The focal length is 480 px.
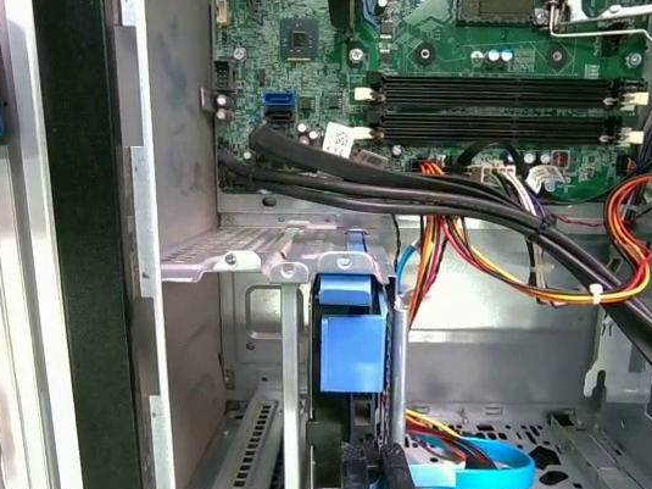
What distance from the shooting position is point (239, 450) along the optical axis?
0.255 m

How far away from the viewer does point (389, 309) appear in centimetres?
16.8

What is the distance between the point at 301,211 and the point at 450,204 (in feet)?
0.353

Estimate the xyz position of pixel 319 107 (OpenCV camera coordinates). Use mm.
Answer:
(-3, -79, 283)

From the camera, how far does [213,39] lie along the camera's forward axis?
0.281 metres

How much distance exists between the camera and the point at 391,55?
27.8cm

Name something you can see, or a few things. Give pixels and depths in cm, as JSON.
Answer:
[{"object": "drive cage", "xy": [265, 265], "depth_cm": 15.4}, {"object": "disk", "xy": [352, 350], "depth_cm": 15.7}]

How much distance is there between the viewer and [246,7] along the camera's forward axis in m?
0.278

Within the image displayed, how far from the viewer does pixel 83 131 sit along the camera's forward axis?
135 millimetres

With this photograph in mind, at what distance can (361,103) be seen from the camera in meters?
0.280

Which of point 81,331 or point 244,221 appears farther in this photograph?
point 244,221

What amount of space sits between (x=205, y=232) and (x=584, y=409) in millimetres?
278

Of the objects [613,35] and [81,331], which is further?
[613,35]

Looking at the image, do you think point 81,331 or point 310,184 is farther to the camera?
point 310,184

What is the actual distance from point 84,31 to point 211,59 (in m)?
0.158

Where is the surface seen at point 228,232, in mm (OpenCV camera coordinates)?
(-55, -7, 276)

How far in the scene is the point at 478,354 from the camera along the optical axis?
319 millimetres

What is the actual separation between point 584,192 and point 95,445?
28.1cm
